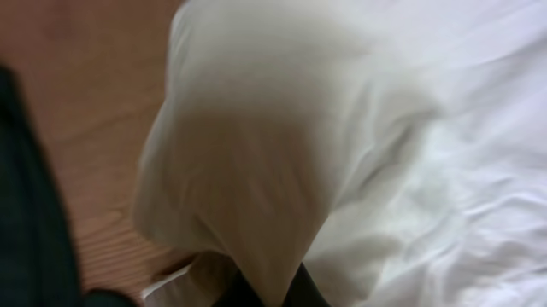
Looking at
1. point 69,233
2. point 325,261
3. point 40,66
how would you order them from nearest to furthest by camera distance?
point 325,261
point 40,66
point 69,233

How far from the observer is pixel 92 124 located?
0.27 metres

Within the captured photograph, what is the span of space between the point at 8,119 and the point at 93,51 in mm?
105

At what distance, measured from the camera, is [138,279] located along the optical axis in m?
0.30

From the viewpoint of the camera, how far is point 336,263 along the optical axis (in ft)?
0.81

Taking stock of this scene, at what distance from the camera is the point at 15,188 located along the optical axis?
0.27 m

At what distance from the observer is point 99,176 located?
28.0cm

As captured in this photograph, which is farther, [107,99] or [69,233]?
[69,233]

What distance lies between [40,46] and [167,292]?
0.903 feet

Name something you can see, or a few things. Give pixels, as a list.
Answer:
- beige cloth (282, 145)

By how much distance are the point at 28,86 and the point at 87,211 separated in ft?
0.45

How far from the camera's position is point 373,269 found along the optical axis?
0.791 ft

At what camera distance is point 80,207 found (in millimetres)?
287

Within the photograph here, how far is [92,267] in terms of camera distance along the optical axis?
29.7 cm

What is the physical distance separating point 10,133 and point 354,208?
330 mm

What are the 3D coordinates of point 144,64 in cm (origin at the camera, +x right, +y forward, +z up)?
(-12.4, 26.0, 8.5)

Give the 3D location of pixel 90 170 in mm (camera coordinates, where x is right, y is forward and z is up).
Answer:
(-188, 280, -17)

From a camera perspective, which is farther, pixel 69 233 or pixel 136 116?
pixel 69 233
